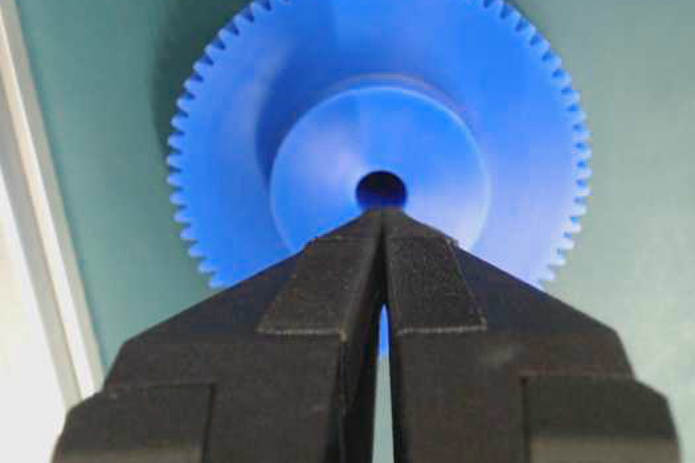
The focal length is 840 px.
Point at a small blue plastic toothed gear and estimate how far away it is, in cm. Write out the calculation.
Location: (363, 89)
Opposite edges: (172, 124), (582, 120)
Apparent span = sqrt((582 - 172)^2 + (124 - 120)^2) = 410 px
Physical span ≈ 10.0 cm
Depth = focal length * physical span / apparent span = 840 * 10.0 / 410 = 20.5 cm
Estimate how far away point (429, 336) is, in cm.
9.7
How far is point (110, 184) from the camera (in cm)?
22.1
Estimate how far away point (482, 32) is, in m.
0.20
